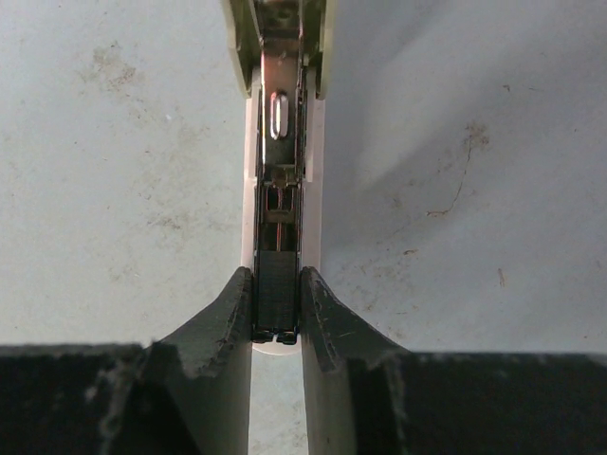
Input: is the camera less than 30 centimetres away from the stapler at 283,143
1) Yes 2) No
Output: 1) Yes
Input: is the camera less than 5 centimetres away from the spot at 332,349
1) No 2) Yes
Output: 1) No
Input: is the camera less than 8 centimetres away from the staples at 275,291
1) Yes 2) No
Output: 2) No
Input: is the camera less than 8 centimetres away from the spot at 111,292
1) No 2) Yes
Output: 1) No
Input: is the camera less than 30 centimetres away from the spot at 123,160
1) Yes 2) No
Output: 1) Yes
